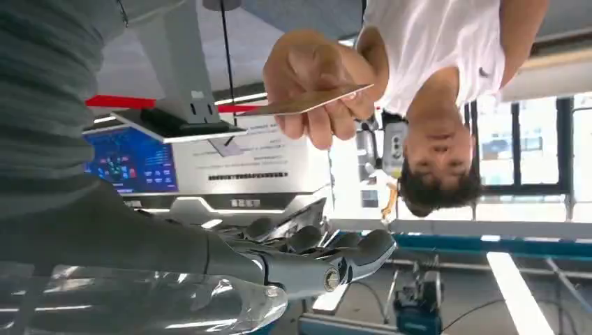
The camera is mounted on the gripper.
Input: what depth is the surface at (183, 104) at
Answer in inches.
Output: 47.2 inches
